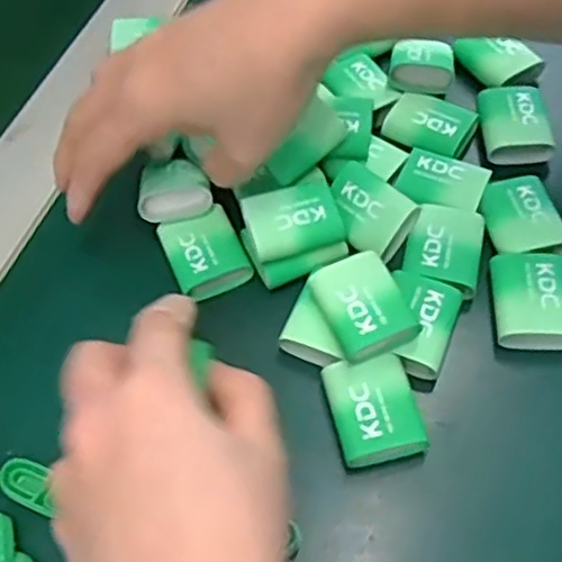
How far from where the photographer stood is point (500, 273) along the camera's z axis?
33.6 centimetres

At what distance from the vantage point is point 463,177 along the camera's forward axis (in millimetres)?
361

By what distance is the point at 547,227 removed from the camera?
341mm

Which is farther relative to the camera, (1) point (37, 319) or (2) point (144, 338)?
(1) point (37, 319)

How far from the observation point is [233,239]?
35.0 centimetres

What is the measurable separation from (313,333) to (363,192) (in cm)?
7.5

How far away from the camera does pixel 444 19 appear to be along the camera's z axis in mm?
273

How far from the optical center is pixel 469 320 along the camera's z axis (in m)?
0.342

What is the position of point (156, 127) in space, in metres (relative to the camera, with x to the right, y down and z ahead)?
(-0.050, -0.062, 0.290)

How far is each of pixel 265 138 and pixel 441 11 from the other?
82 mm

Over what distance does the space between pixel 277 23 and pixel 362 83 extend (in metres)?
0.142

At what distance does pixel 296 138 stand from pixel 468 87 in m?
0.138

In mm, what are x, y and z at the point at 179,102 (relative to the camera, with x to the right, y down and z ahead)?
(-40, -70, 283)

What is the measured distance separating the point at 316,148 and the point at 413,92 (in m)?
0.086

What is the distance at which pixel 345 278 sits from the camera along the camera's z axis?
316 millimetres

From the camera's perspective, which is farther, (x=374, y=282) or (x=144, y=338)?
(x=374, y=282)

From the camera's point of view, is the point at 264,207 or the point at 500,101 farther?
the point at 500,101

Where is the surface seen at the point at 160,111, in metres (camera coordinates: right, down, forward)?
(-0.048, -0.067, 0.287)

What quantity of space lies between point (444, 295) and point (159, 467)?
0.162m

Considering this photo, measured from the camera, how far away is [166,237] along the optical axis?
1.154ft

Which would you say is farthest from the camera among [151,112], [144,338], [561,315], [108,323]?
[108,323]

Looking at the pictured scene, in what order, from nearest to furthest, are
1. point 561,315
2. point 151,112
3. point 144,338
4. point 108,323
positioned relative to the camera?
1. point 144,338
2. point 151,112
3. point 561,315
4. point 108,323

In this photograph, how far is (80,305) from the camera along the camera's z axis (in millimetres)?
352
